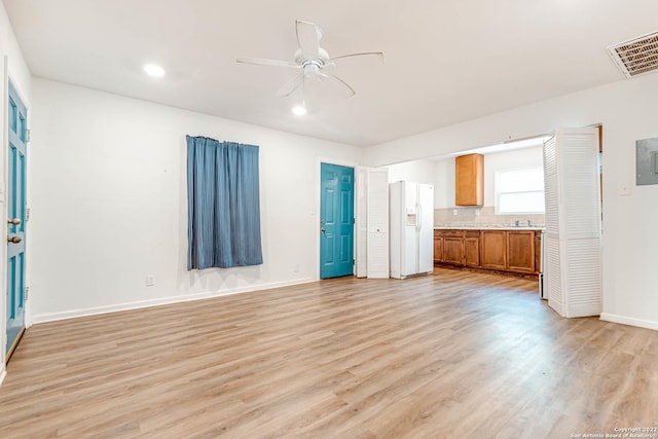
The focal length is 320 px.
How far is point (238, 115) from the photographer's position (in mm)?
4508

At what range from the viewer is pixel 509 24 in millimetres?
2404

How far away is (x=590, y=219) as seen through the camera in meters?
3.53

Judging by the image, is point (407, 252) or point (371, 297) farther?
point (407, 252)

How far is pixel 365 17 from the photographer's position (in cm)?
233

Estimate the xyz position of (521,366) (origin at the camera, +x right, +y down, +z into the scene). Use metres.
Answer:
(1.37, 1.05, 2.28)

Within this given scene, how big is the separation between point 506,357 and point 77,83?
16.0ft

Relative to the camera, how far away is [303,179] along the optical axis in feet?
17.9

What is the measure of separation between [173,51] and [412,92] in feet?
8.12

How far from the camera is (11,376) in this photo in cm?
213

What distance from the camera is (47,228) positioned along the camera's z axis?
3.35 metres

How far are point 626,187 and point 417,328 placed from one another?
2.57 m

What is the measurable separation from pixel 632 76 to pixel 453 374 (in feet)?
11.3

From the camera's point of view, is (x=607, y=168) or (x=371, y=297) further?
(x=371, y=297)

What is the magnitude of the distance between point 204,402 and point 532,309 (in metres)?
3.64

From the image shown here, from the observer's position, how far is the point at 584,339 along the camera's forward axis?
2.80 m

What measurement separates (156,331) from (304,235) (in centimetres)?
282

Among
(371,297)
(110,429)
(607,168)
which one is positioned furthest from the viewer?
(371,297)

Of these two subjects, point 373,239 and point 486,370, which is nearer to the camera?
point 486,370

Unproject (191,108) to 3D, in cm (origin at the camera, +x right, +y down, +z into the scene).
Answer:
(-180, -146, 421)

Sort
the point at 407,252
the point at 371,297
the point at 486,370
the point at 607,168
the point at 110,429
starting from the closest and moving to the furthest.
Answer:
the point at 110,429, the point at 486,370, the point at 607,168, the point at 371,297, the point at 407,252

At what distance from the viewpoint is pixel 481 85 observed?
3473mm

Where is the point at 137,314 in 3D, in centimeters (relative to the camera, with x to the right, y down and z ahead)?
(-215, 106, 360)
